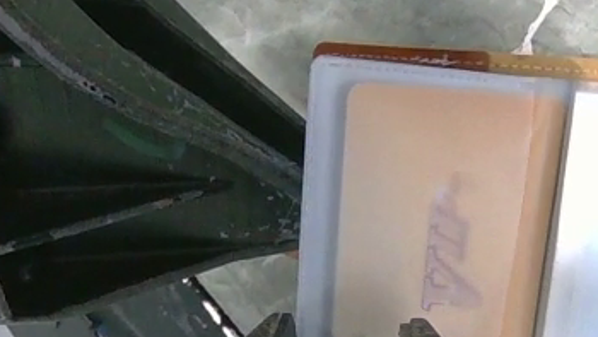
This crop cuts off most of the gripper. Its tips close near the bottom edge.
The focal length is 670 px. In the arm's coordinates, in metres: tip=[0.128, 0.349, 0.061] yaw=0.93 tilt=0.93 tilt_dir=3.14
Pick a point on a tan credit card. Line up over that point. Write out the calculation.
Tan credit card: at (455, 236)
Where the gripper would land: (360, 323)
Offset right in the picture: about 0.011 m
Offset up in the picture: about 0.018 m
Picture right, in the arm's axes = (cos(yaw), sin(yaw)) = (cos(0.93), sin(0.93)) = (0.598, 0.802)
Picture up, in the arm's axes = (-sin(yaw), cos(yaw)) = (-0.802, 0.598)
Move = offset right * picture right + offset up * picture up = 0.011 * (0.598, 0.802) + 0.018 * (-0.802, 0.598) = (-0.008, 0.020) m
New position = tip + move = (0.128, 0.349) + (-0.008, 0.020) = (0.120, 0.369) m
Length of the move = sqrt((-0.008)^2 + 0.020^2) = 0.022 m
Lined up to begin with (within 0.02 m)? 0.022 >= 0.02, so no
